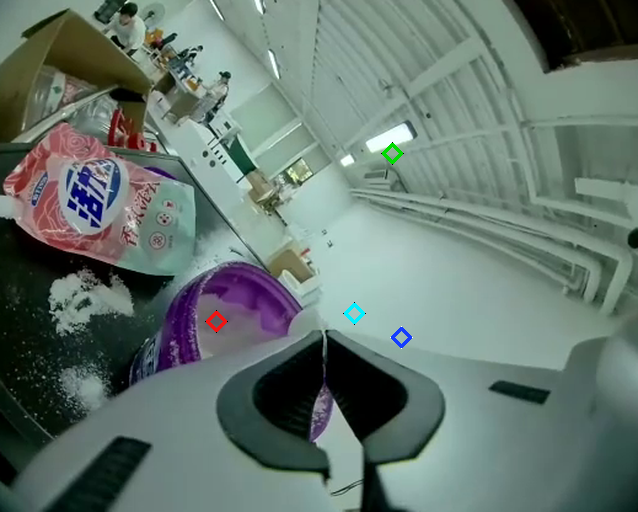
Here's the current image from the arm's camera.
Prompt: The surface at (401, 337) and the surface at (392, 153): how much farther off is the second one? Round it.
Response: by 3 ft

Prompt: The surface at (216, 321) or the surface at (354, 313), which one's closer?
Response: It's the surface at (216, 321).

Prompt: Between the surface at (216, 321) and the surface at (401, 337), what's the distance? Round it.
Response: Roughly 6 ft in a straight line.

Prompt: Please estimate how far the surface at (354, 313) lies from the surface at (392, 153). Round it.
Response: My estimate is 7 ft.

